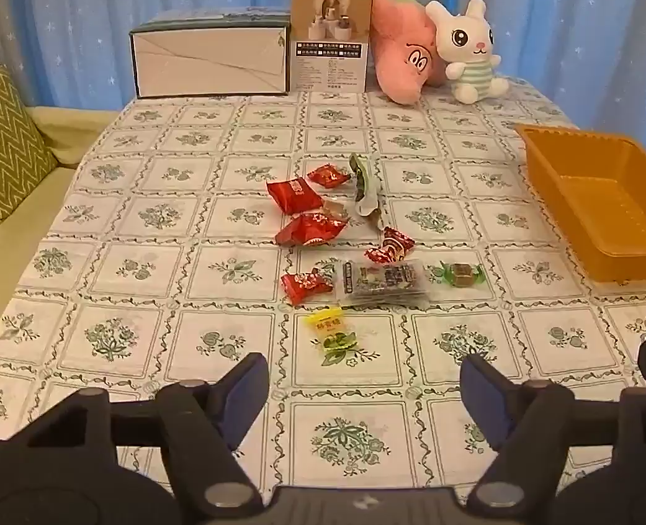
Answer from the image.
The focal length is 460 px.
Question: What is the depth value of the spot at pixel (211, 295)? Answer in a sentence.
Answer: I'd say 408 millimetres.

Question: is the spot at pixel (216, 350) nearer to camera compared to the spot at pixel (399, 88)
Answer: Yes

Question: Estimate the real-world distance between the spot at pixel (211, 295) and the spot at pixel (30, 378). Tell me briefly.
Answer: About 182 millimetres, straight-line.

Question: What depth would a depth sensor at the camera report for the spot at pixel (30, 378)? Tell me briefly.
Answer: 325 millimetres from the camera.

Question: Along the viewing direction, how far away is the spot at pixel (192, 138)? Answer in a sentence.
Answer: The spot at pixel (192, 138) sits about 623 millimetres away.

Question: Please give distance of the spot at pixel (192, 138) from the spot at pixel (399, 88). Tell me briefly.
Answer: Just about 335 millimetres.

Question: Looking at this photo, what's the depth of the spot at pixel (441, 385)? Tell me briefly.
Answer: Looks like 340 millimetres.

